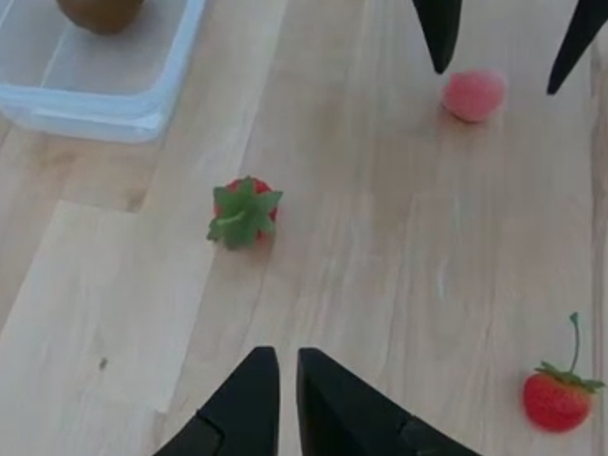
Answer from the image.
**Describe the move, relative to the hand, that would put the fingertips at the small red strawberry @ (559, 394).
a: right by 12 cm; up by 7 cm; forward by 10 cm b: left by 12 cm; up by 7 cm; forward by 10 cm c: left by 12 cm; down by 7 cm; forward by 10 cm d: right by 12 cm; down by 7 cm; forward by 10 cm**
d: right by 12 cm; down by 7 cm; forward by 10 cm

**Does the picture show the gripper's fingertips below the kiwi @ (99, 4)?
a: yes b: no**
a: yes

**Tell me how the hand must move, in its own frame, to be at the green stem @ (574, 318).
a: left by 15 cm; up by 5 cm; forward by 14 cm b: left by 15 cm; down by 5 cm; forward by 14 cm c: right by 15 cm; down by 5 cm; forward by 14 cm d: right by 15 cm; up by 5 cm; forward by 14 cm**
c: right by 15 cm; down by 5 cm; forward by 14 cm

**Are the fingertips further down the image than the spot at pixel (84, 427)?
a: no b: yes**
a: no

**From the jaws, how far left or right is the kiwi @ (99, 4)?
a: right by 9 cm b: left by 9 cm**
b: left by 9 cm

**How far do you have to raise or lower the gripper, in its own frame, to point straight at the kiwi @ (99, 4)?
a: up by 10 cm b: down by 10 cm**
a: up by 10 cm

